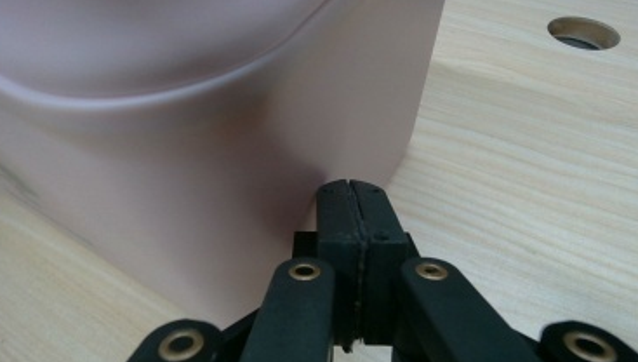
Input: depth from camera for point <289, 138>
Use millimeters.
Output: The depth is 83 mm.
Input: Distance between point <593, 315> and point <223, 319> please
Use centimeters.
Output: About 14.8 cm, straight-line.
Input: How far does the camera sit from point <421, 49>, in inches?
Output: 6.5 in from the camera.
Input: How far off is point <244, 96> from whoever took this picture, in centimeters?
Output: 6.7 cm, roughly.
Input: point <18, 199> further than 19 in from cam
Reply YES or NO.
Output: NO.
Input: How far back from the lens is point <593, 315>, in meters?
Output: Somewhere near 0.154 m.
